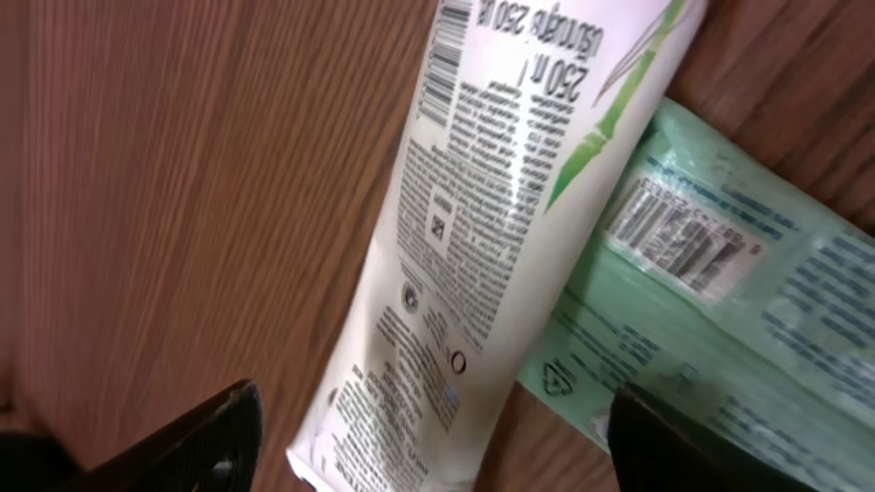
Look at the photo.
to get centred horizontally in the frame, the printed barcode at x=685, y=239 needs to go left.
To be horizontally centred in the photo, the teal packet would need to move left.
